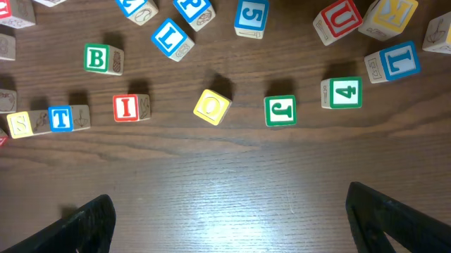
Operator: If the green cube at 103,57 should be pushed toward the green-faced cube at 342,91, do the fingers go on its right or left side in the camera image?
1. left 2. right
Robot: 1. left
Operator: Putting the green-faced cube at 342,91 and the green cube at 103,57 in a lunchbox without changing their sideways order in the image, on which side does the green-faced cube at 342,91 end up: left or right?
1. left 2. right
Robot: 2. right
